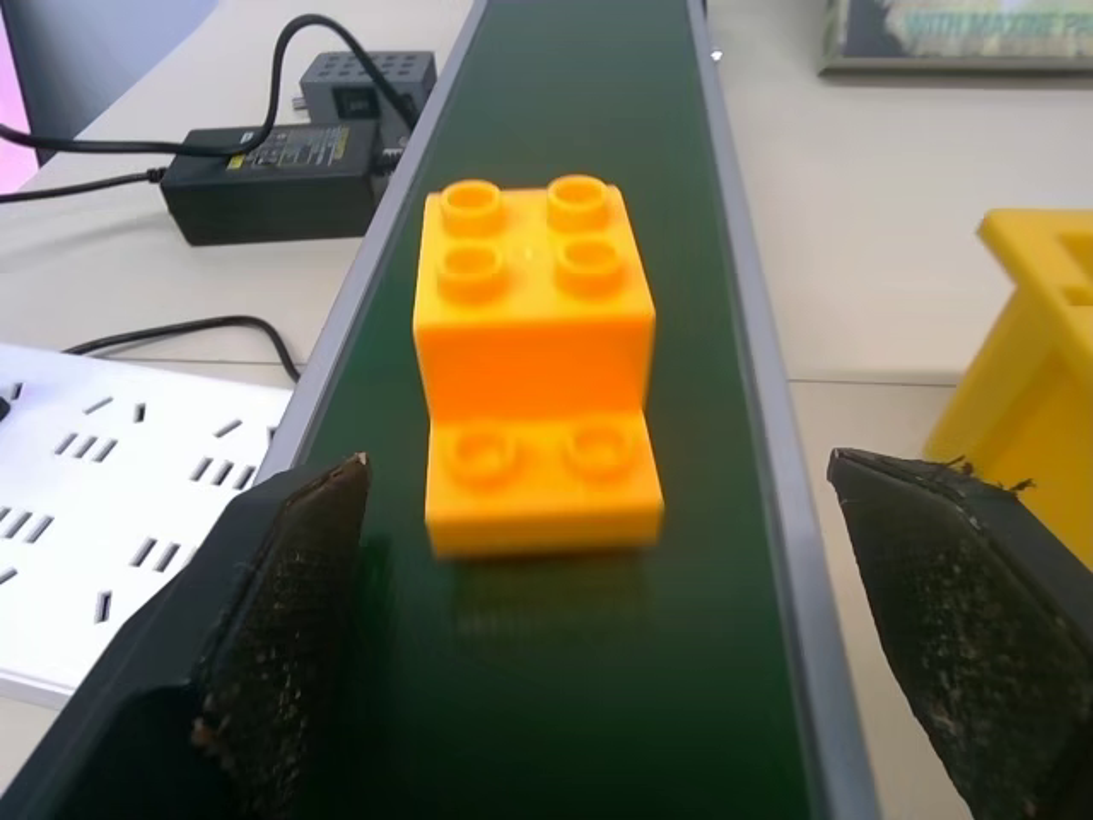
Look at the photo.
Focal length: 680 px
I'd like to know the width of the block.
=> 32 mm
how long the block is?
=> 56 mm
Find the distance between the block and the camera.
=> 92 mm
